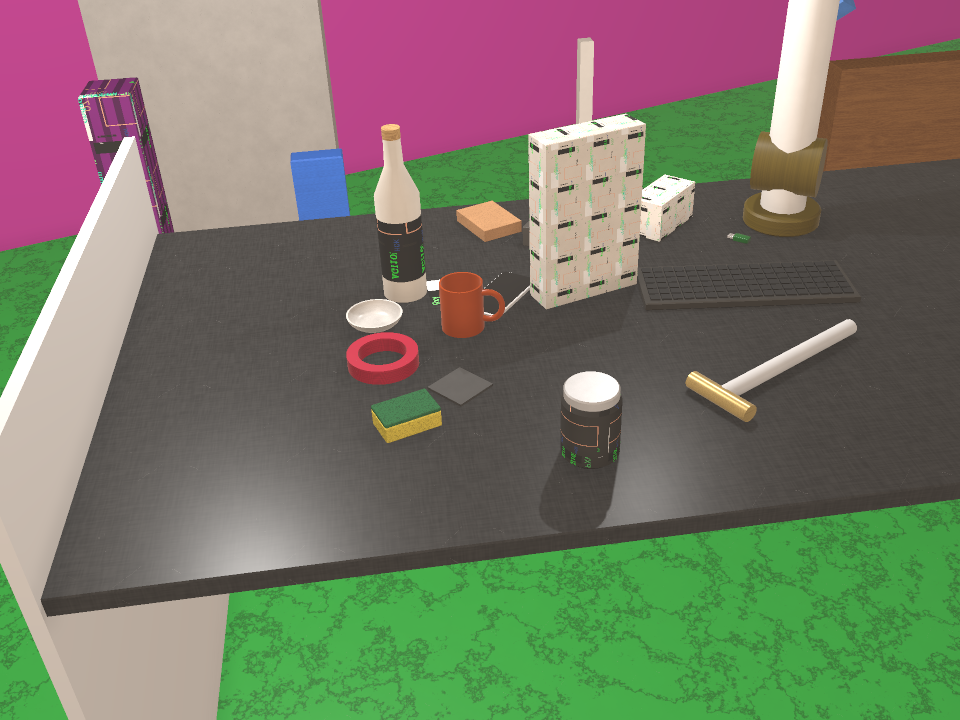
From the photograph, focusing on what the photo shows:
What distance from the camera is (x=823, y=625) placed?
2.14 meters

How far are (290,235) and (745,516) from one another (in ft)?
3.58

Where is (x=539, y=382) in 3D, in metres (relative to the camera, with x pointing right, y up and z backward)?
(0.090, -0.034, -1.459)

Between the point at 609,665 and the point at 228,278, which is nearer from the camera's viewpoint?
the point at 228,278

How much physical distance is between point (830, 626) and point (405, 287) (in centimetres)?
124.9

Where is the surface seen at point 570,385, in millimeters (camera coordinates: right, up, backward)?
(118, -33, -1259)

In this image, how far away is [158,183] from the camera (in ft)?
9.72

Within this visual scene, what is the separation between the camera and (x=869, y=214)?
6.214 feet

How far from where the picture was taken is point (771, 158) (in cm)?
177.8

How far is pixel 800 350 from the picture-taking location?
4.792ft

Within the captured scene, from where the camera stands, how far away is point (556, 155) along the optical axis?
1.49m

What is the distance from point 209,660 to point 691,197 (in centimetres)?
135.5

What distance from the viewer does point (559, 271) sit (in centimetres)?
160.9

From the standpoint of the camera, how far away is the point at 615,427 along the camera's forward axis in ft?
4.12

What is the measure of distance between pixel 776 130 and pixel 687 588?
3.504ft

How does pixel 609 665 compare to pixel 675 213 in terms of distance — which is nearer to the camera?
pixel 675 213

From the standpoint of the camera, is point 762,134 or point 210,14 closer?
point 762,134
